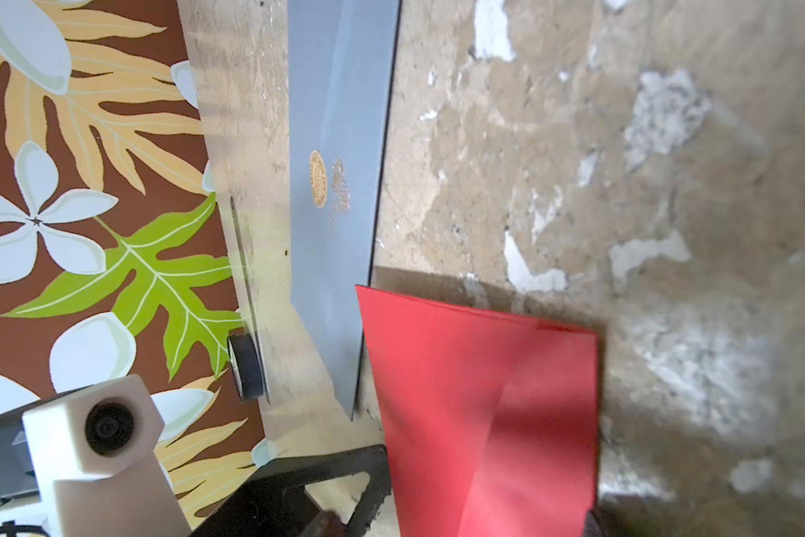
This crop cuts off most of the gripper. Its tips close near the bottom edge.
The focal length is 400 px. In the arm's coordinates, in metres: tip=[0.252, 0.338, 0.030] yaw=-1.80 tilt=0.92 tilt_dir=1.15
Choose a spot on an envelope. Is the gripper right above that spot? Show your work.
Envelope: at (484, 382)
Where the gripper would land: (525, 491)
Offset right in the picture ≈ -0.017 m
Offset up in the picture ≈ 0.024 m
Picture right, in the arm's axes = (cos(yaw), sin(yaw)) = (cos(-1.80), sin(-1.80)) = (-0.227, -0.974)
Picture up, in the arm's axes = (-sin(yaw), cos(yaw)) = (0.974, -0.227)
Move = offset right × picture right + offset up × picture up = -0.017 × (-0.227, -0.974) + 0.024 × (0.974, -0.227) = (0.027, 0.011) m
New position = tip + move = (0.252, 0.338) + (0.027, 0.011) = (0.279, 0.349) m
Distance to move = √(0.027² + 0.011²) = 0.029 m
Lined up (within 0.02 m)? 0.029 ≥ 0.02, so no
